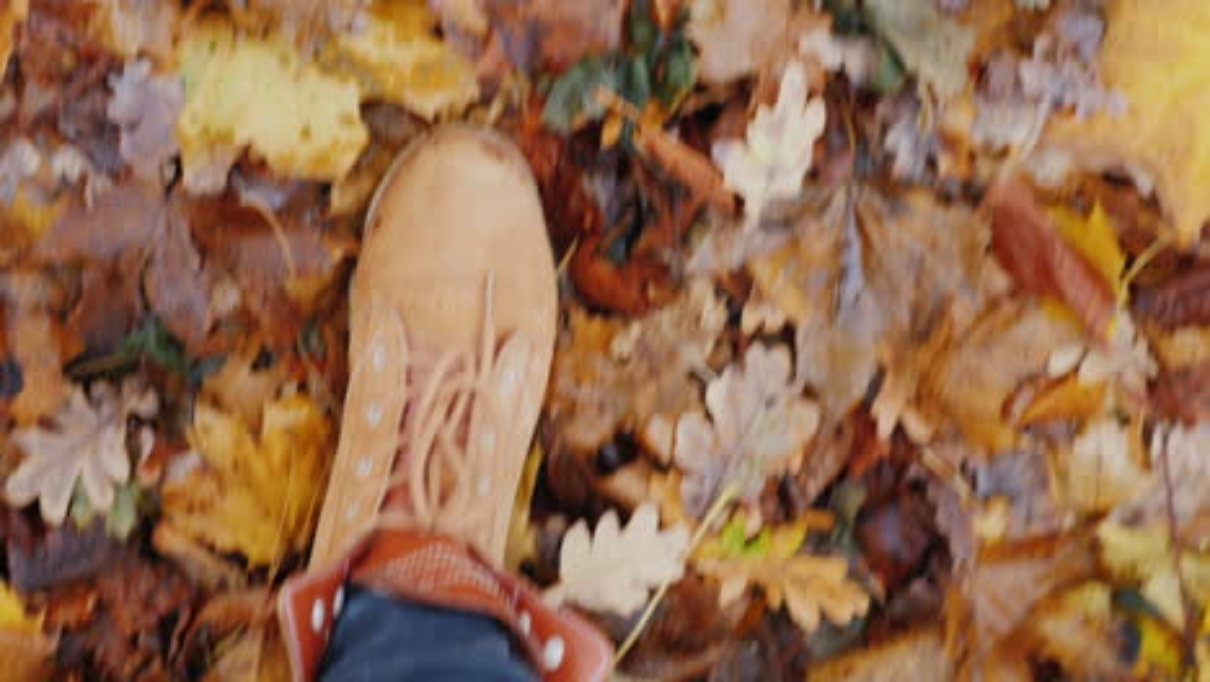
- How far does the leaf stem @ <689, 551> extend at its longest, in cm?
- I'd guess 11.7 cm.
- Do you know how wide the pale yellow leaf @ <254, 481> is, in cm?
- Somewhere near 9.4 cm.
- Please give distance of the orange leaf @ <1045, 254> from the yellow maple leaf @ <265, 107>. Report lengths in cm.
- Somewhere around 42.7 cm.
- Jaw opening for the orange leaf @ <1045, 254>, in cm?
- About 3.3 cm across.
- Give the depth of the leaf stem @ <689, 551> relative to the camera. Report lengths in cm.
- Roughly 92.5 cm from the viewpoint.
